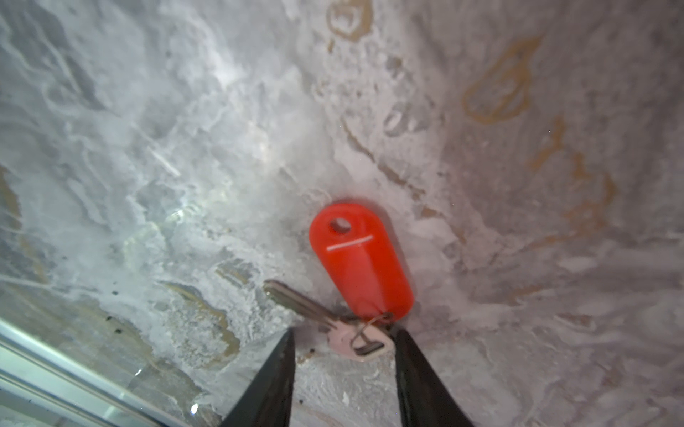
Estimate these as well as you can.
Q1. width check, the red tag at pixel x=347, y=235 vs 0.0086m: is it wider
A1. Yes.

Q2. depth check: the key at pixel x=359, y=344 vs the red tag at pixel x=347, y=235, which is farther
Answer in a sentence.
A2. The key sits farther back.

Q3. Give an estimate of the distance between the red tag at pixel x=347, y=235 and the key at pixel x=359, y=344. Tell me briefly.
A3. Just about 0.052m.

